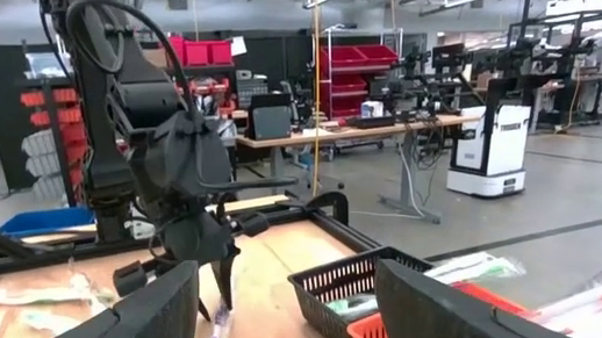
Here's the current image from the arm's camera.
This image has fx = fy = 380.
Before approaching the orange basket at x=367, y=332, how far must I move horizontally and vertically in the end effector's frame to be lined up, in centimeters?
9.2 centimeters to the right; 15.8 centimeters down

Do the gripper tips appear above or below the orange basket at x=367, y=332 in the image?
above

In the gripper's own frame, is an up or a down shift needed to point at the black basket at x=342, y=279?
down

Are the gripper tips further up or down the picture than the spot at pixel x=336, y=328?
up

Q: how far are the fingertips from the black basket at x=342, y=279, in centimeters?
35.9 centimeters

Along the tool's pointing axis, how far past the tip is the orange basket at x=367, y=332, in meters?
0.173 meters

